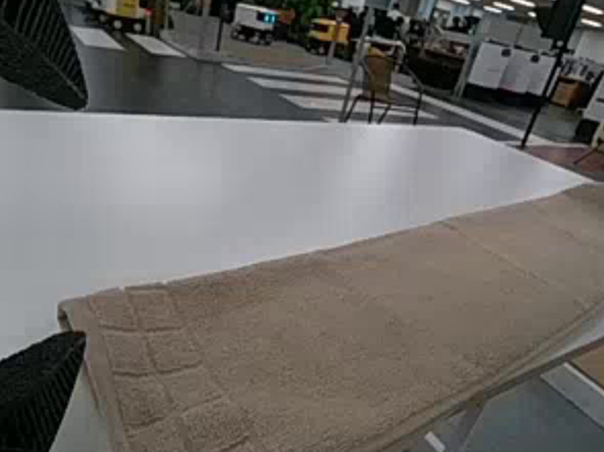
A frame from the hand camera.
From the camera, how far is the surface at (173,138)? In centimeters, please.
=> 60.7 centimeters
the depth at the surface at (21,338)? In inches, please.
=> 9.5 inches
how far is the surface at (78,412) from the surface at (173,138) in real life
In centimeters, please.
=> 45.8 centimeters
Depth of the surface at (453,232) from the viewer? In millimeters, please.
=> 514 millimeters
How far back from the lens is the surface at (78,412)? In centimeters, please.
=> 20.9 centimeters
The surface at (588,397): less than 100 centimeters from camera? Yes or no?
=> no
